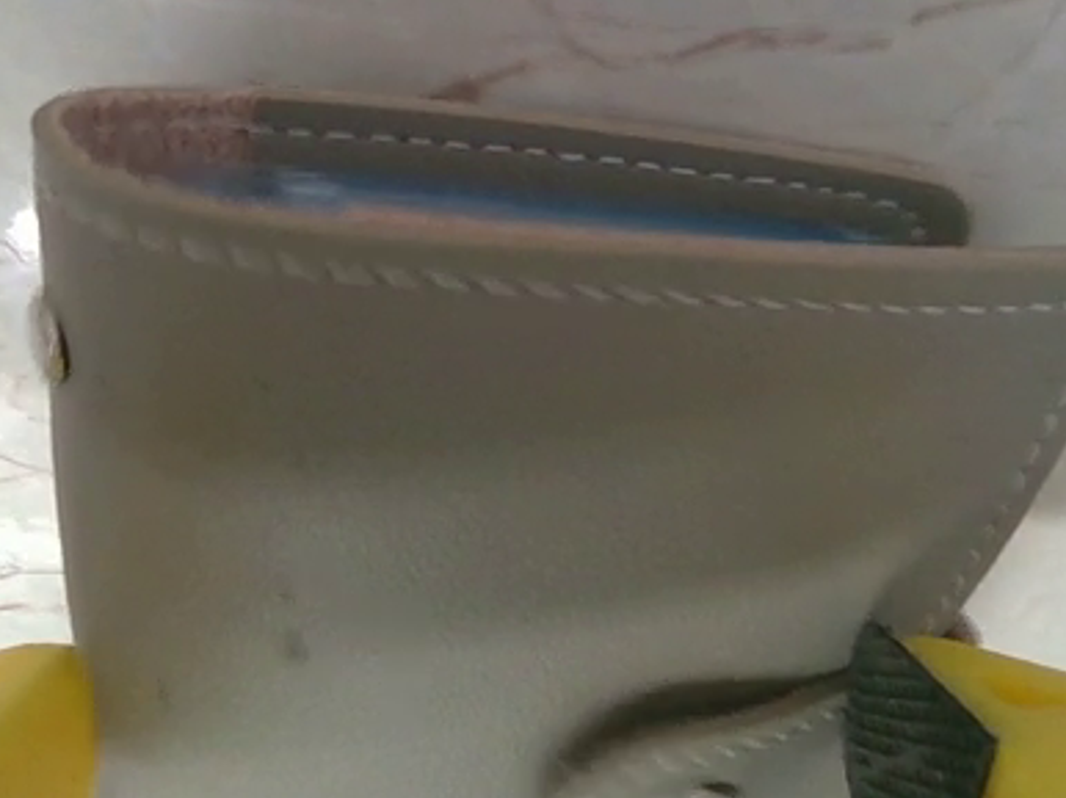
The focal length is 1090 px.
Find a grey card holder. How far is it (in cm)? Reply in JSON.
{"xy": [490, 517], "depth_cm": 7.7}
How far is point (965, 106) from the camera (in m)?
0.09
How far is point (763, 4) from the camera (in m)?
0.08
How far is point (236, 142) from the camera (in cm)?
8.7
